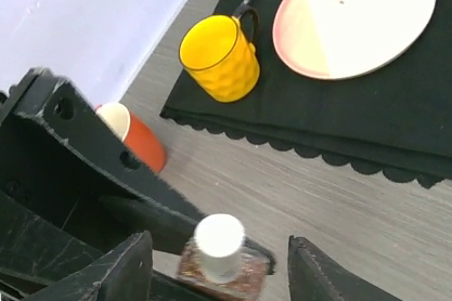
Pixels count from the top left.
closer to camera (the polish bottle at pixel (221, 267) vs the orange cup at pixel (126, 126)): The polish bottle
depth of the yellow cup at pixel (217, 53): 21.9 in
the plate at pixel (359, 8) camera depth: 21.9 in
spatial distance the polish bottle at pixel (221, 267) to the orange cup at pixel (126, 126): 17.7 in
